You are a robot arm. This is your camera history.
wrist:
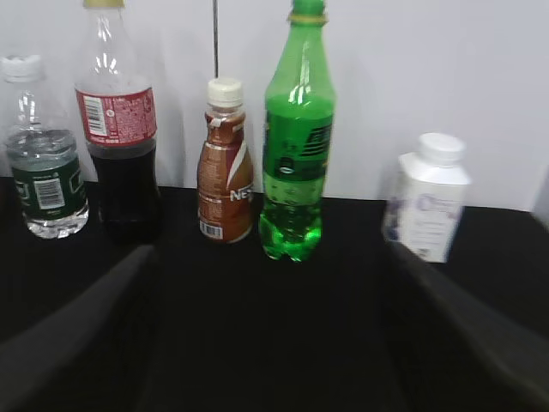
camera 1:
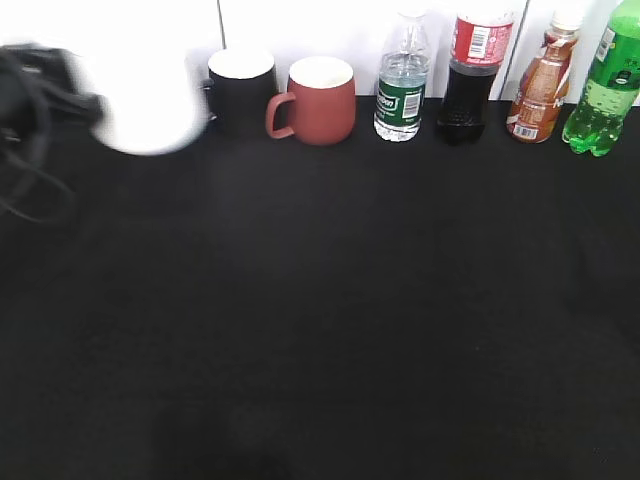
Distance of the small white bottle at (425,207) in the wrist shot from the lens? 45.7 cm
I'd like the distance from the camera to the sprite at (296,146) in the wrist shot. 39.0 cm
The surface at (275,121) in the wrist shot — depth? 38.6 cm
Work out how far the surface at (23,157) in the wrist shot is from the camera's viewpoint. 44.6 cm
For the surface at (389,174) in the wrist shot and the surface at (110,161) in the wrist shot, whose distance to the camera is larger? the surface at (389,174) in the wrist shot
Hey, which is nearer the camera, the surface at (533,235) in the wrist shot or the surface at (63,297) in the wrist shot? the surface at (63,297) in the wrist shot
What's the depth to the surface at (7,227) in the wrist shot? 53.1 cm
